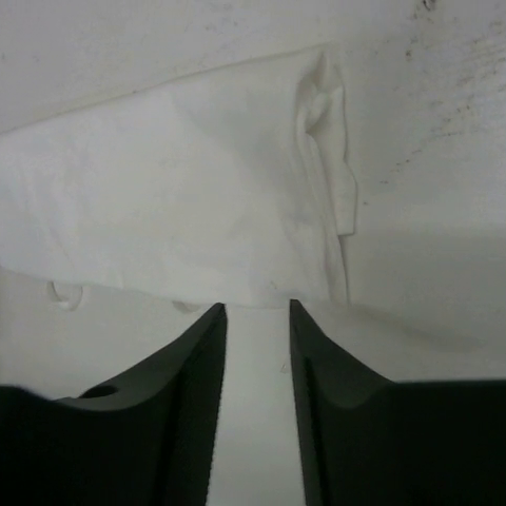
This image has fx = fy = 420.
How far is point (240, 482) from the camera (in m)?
0.250
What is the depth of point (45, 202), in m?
0.321
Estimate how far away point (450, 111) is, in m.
0.152
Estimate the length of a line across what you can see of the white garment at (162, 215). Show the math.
Actual size: about 12.3 cm
Edge pixels: (147, 90), (173, 299)
Size in the image = sqrt((173 - 147)^2 + (299 - 90)^2) = 211 px
